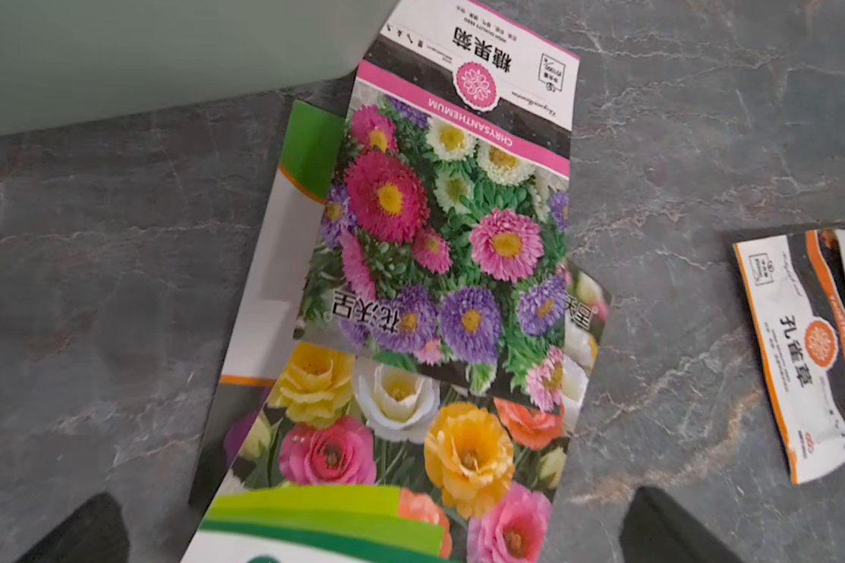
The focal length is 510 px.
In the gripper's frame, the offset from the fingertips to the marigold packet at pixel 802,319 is 22.4 centimetres right, 6.7 centimetres down and 15.6 centimetres forward.
